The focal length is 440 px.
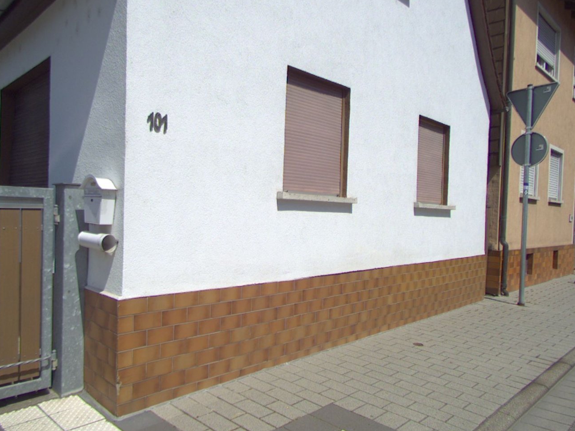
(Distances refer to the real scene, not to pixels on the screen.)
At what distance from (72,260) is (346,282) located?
3.03m

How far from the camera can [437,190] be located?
7.21 m

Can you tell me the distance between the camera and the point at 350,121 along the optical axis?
205 inches

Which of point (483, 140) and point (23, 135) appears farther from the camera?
point (483, 140)

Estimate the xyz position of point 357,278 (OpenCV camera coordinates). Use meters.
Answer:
(0.80, 0.72, 5.35)

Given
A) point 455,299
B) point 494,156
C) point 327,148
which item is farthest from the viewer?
point 494,156

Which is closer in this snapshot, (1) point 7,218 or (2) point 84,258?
(1) point 7,218

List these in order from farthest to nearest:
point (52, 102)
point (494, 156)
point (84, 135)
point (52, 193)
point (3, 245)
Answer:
1. point (494, 156)
2. point (52, 102)
3. point (84, 135)
4. point (52, 193)
5. point (3, 245)

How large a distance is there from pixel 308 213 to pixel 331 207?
0.42 meters

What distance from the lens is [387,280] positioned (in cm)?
585

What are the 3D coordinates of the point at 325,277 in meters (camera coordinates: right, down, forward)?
(0.40, 0.65, 4.87)

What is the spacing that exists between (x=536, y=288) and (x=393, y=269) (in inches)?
229

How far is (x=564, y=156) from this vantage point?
13214mm

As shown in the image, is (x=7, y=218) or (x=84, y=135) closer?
(x=7, y=218)

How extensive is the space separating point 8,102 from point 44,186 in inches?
116

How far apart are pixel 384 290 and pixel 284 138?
2441mm

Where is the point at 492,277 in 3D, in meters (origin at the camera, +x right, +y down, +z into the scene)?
(4.00, 1.19, 9.40)

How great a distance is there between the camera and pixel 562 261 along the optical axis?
13011mm

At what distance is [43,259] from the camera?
3.16 meters

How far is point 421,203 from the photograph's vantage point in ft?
21.2

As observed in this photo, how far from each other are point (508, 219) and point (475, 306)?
7.75ft

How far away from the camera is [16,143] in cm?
520

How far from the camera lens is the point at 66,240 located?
3232mm
